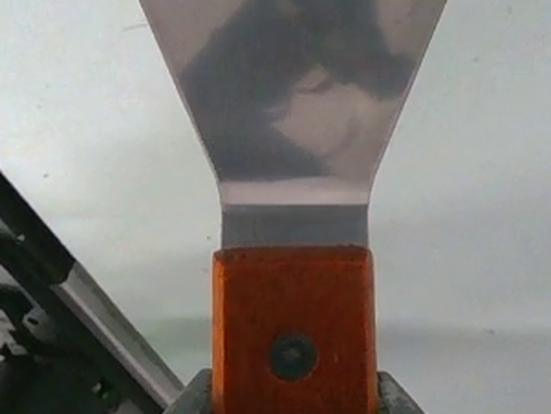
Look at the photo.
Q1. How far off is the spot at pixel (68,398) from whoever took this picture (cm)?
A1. Roughly 39.6 centimeters.

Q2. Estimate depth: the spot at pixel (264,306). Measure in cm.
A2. Roughly 11.1 centimeters from the viewpoint.

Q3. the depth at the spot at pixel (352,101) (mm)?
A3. Depth: 111 millimeters.

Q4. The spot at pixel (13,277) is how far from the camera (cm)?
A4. It's roughly 36.1 centimeters from the lens.

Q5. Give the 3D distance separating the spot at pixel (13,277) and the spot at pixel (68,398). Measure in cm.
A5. Just about 7.5 centimeters.

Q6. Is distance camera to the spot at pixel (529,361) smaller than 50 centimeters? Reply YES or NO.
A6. YES.

